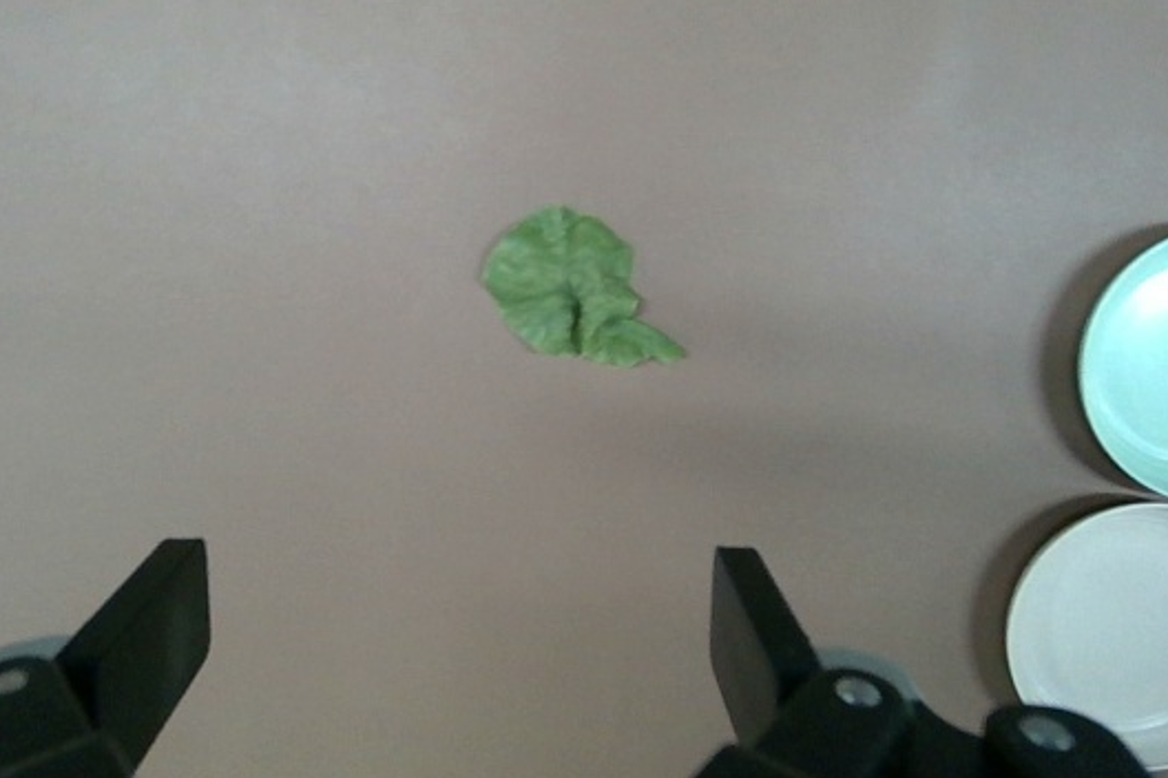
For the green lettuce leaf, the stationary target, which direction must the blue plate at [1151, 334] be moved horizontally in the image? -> Left
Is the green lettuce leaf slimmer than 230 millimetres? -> Yes
